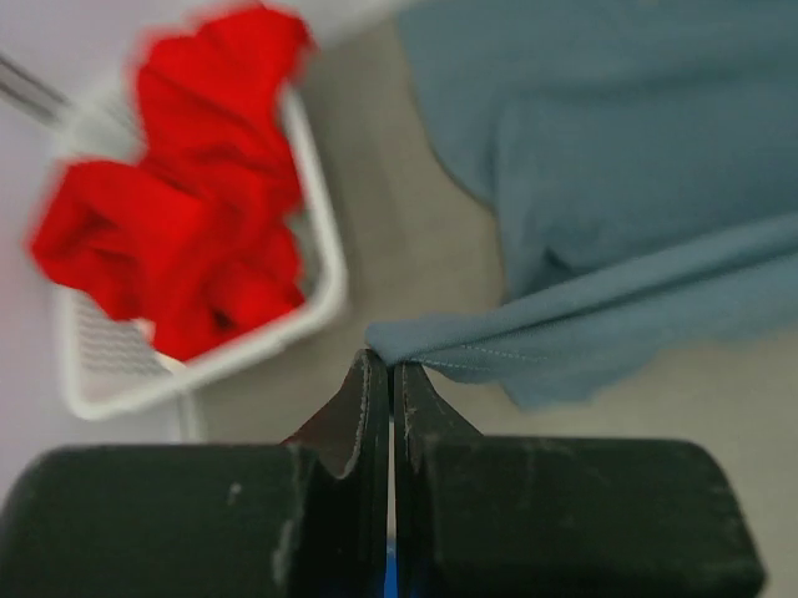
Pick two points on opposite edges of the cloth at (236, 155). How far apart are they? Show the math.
Physical span: about 27.6 cm
Opposite edges: (127, 319), (301, 60)
Apparent span = sqrt((301 - 127)^2 + (319 - 60)^2) = 312 px
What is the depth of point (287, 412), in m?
0.443
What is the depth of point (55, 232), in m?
0.419
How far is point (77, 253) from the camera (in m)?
0.423
